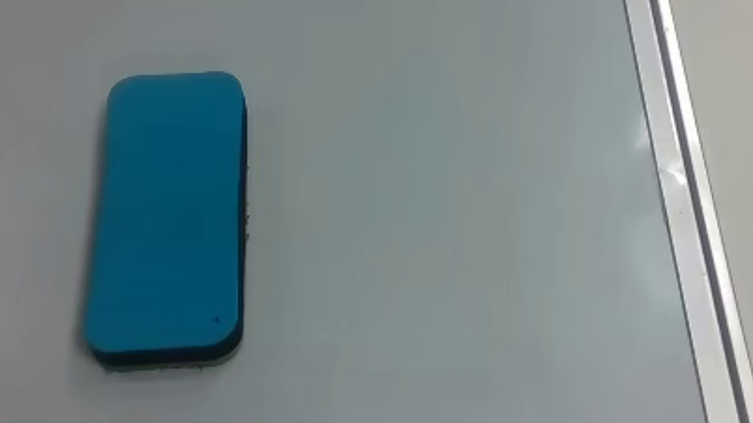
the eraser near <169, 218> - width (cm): 6
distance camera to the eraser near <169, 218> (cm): 45
